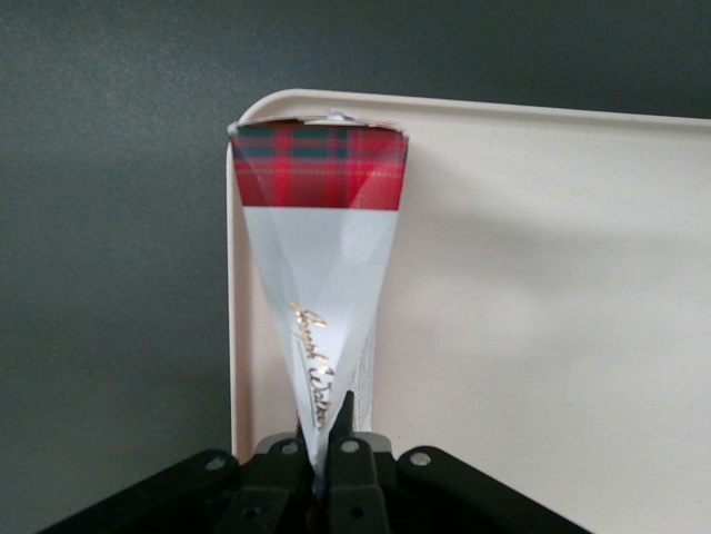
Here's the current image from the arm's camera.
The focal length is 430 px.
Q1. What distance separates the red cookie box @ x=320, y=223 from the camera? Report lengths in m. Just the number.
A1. 0.125

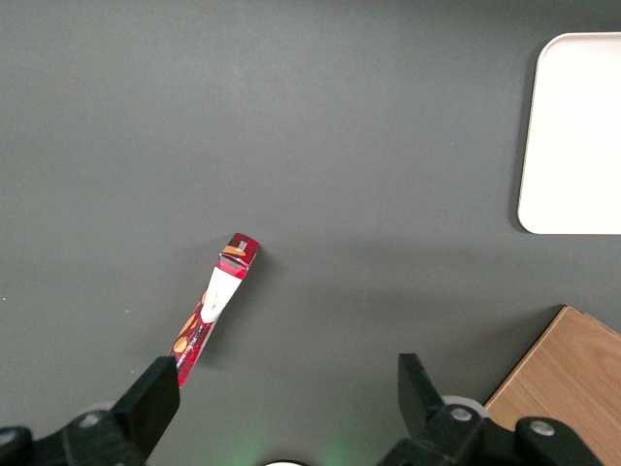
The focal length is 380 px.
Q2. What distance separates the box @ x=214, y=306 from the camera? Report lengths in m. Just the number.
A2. 0.486

